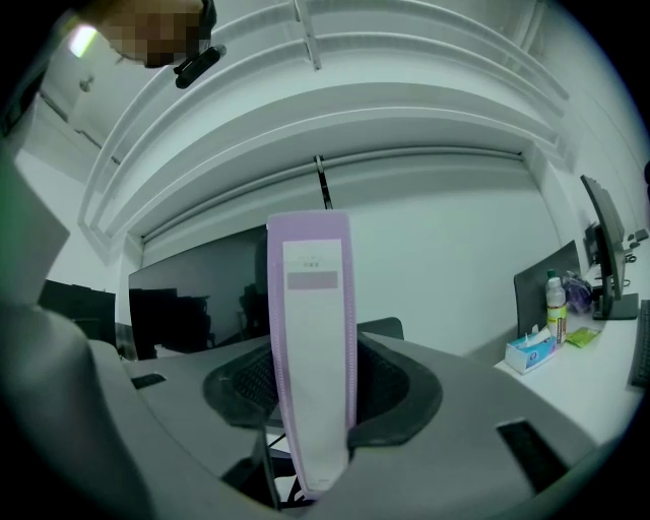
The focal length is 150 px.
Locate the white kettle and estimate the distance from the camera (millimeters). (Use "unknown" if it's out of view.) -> unknown
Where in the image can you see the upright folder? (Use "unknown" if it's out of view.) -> (310, 306)
